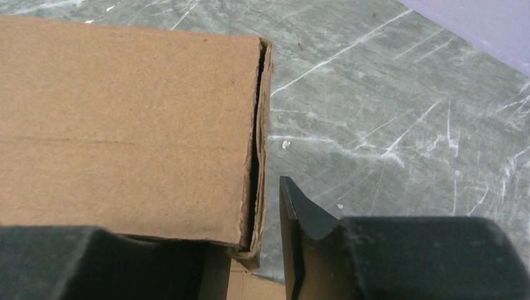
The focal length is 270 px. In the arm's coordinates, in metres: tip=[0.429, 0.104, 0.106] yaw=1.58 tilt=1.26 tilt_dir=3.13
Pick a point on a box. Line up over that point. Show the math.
Box: pixel (135, 103)
Going straight down, the gripper lands at: (259, 182)
Offset right in the picture ≈ -0.034 m
Offset up in the picture ≈ -0.003 m
Picture right, in the arm's axes = (cos(yaw), sin(yaw)) = (cos(1.58), sin(1.58)) = (-0.009, 1.000)
Picture up, in the arm's axes = (-sin(yaw), cos(yaw)) = (-1.000, -0.009)
Move = offset right · picture right + offset up · picture up = -0.034 · (-0.009, 1.000) + (-0.003) · (-1.000, -0.009) = (0.003, -0.034) m
New position = tip + move = (0.429, 0.104) + (0.003, -0.034) = (0.432, 0.070) m
Length of the move = √(0.003² + (-0.034)²) = 0.034 m
Lined up to begin with (within 0.02 m)? 0.034 ≥ 0.02, so no
